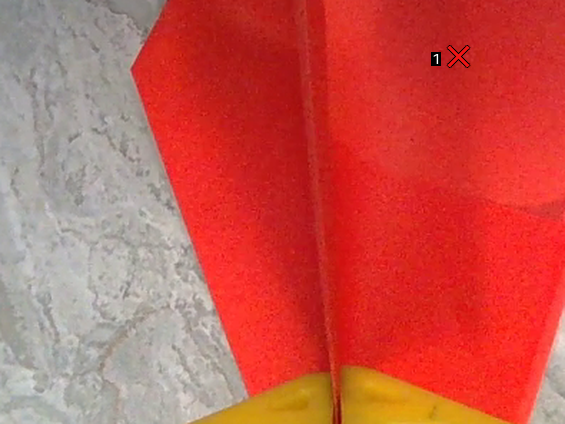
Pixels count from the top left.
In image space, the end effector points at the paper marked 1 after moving up.
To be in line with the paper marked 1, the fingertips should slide 23 mm to the right.
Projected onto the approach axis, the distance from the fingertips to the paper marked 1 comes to 37 mm.
